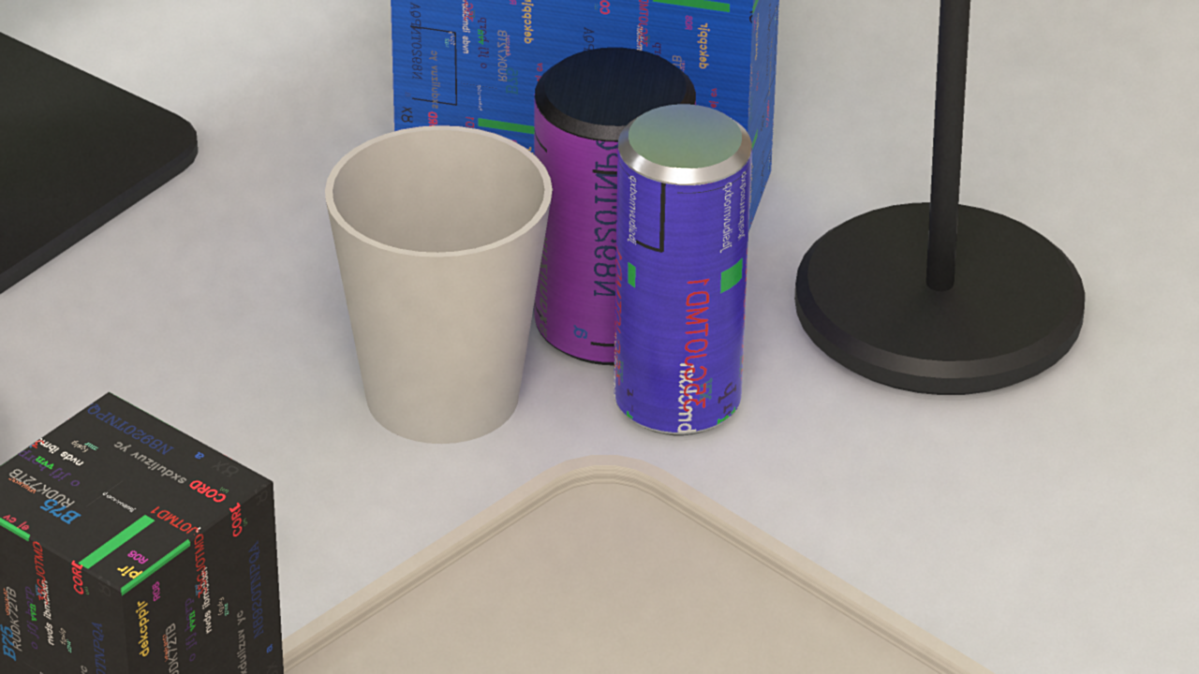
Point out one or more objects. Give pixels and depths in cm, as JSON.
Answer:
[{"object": "cup", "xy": [444, 304], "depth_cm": 147.4}]

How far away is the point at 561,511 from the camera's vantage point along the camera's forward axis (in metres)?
1.49

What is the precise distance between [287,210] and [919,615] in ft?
1.23

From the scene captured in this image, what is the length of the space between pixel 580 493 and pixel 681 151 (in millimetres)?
147

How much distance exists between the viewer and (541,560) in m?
1.47

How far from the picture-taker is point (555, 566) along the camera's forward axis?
1465 millimetres

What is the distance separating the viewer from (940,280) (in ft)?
5.19

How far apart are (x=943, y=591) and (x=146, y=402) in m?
0.34

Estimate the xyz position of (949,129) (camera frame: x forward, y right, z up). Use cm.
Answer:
(151.3, 14.2, 8.4)

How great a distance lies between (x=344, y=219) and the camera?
4.951 feet

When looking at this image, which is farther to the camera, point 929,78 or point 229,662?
point 929,78

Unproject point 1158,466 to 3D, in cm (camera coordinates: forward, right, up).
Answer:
(152.3, 22.8, -5.3)

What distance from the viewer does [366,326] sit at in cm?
150.0

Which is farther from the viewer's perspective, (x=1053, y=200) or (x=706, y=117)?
(x=1053, y=200)

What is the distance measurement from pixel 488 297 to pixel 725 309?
9.7 centimetres

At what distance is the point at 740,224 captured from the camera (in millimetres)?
1480

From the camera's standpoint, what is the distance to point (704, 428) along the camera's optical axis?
5.023 feet

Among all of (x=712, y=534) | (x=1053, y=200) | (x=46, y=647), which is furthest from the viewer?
(x=1053, y=200)
